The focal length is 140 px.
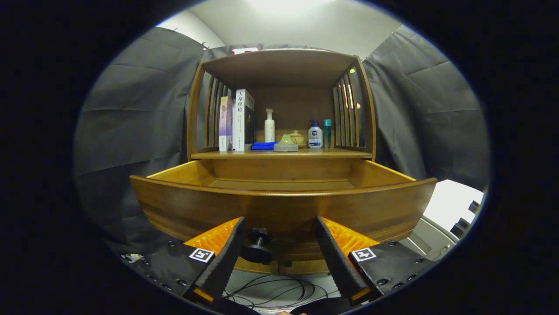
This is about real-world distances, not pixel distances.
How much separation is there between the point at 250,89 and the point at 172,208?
2.355 ft

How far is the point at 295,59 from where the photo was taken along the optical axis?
367 mm

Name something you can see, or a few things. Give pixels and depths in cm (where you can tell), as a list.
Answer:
- black knob [259,247]
- wooden drawer [279,205]: 13.8 cm
- tabletop [340,153]: 35.5 cm

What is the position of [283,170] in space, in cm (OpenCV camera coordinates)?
(0.0, 2.6, 45.6)

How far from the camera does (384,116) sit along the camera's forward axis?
0.89 meters

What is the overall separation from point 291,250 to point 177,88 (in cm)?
124.4

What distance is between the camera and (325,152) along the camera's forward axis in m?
0.41

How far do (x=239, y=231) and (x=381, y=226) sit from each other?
18.3cm

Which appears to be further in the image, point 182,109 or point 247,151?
point 182,109

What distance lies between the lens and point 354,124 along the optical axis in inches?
18.35

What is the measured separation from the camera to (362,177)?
35.6 cm

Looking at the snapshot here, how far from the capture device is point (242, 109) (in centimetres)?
46.5

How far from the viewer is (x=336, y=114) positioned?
60.9 cm

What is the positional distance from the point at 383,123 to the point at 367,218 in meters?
1.12

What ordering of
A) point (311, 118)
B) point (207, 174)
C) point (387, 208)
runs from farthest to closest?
point (311, 118) → point (207, 174) → point (387, 208)

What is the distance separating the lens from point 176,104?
0.72m

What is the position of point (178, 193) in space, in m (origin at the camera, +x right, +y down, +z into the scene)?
(-0.131, 0.043, 0.140)

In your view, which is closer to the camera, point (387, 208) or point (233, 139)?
point (387, 208)
